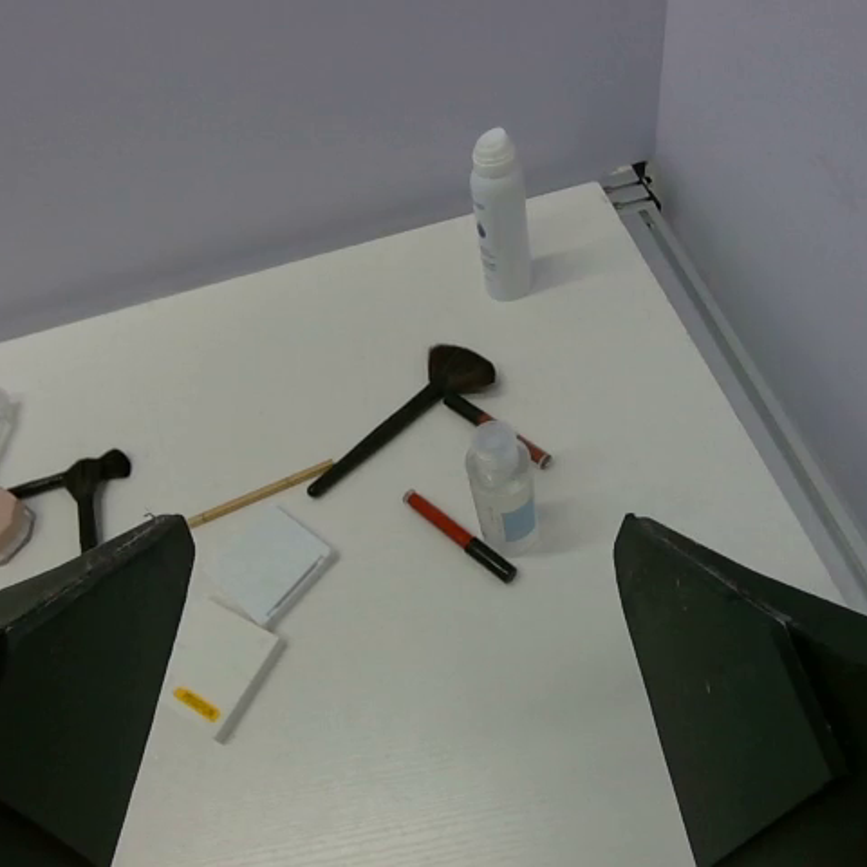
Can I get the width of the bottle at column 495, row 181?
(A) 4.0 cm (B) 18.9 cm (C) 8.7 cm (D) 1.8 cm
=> A
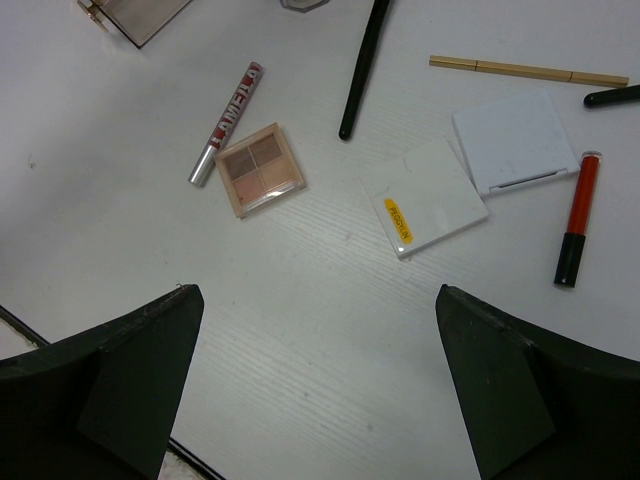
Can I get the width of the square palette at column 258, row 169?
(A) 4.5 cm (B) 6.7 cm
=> B
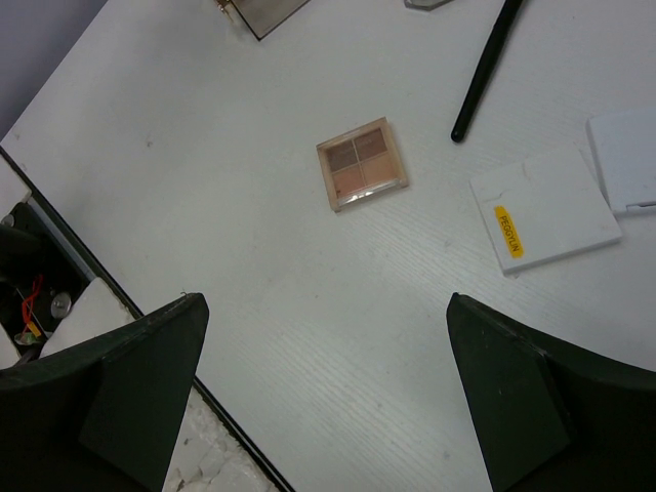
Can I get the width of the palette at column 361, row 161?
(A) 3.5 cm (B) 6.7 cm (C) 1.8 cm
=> B
